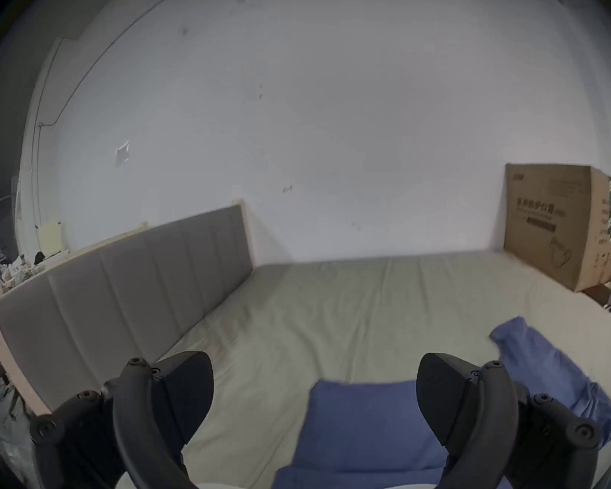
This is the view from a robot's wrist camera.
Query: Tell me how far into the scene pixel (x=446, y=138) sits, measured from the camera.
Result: 0.833 meters.
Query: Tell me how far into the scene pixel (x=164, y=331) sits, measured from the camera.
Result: 0.510 meters.
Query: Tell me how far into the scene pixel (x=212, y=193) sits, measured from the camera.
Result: 1.159 meters.
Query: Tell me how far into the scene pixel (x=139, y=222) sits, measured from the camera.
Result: 1.341 meters.
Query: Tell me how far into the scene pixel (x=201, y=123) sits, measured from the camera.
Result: 1.048 meters.
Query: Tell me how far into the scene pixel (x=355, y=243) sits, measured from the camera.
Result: 1.084 meters.
